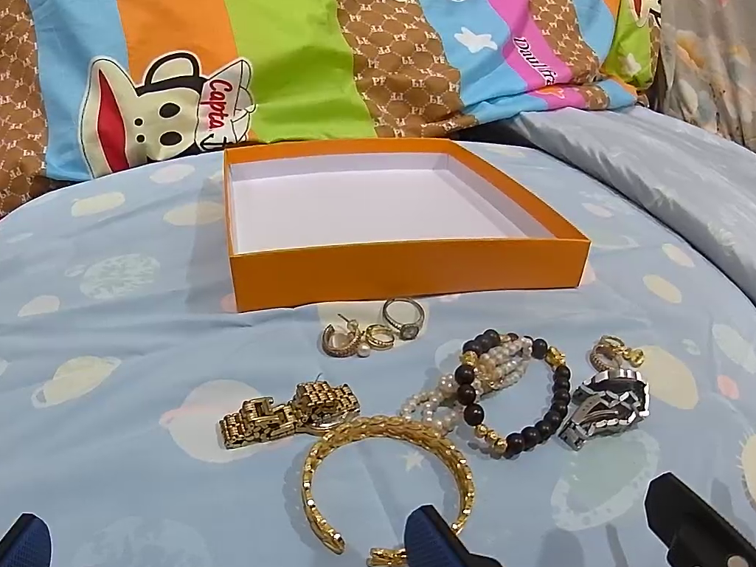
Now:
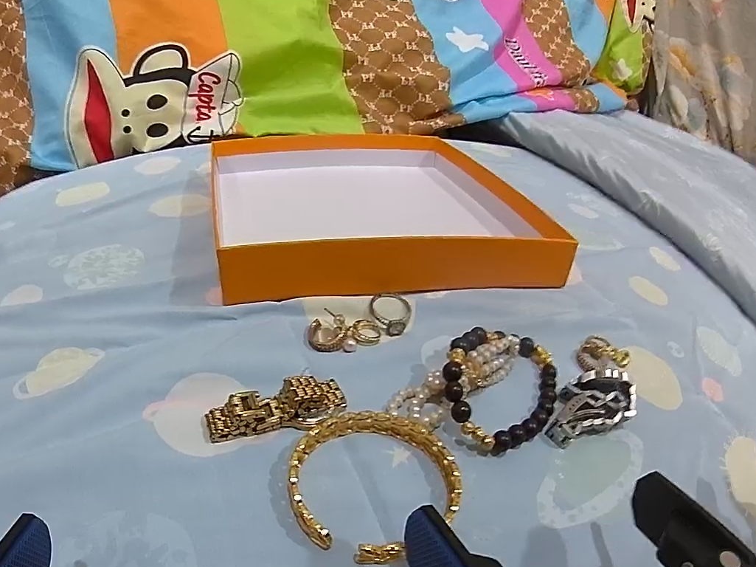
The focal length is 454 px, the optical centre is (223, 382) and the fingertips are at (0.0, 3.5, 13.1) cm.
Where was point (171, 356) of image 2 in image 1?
[186, 363]
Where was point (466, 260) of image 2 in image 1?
[479, 263]
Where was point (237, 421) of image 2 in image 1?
[251, 427]
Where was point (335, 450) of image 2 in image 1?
[349, 455]
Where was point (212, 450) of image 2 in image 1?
[226, 456]
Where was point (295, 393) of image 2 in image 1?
[308, 398]
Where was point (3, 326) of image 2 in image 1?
[21, 336]
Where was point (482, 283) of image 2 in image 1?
[496, 285]
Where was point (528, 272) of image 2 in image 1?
[541, 272]
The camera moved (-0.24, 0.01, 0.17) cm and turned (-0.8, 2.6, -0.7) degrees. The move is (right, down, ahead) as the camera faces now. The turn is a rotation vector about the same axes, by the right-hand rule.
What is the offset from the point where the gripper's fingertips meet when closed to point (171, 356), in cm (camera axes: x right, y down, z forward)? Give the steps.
Same point in image 1: (186, 363)
Lens distortion: small
With the camera's turn undone = (186, 363) rotated by (0.8, -2.6, 0.7) degrees = (165, 356)
Shift in x = 165 - 171 = -6 px, too small to triangulate
Estimated depth ≈ 20.2 cm
Right of the camera = (x - centre x) · depth / focal length = (171 - 223) · 20.2 / 454 = -2.3 cm
Down from the camera = (y - centre y) · depth / focal length = (356 - 382) · 20.2 / 454 = -1.2 cm
Offset = (right, down, depth) - fingertips = (-2.3, -1.2, 20.2) - (0.0, 3.5, 13.1) = (-2.3, -4.7, 7.1) cm
Between the fingers? no
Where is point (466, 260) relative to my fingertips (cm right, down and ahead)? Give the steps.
Same point in image 1: (479, 263)
Lens distortion: too large to triangulate
Estimated depth ≈ 20.3 cm
Right of the camera ≈ 12.5 cm
Down from the camera ≈ -6.2 cm
Offset = (right, down, depth) - fingertips = (12.5, -6.2, 20.3) - (0.0, 3.5, 13.1) = (12.5, -9.7, 7.2) cm
Between the fingers? no
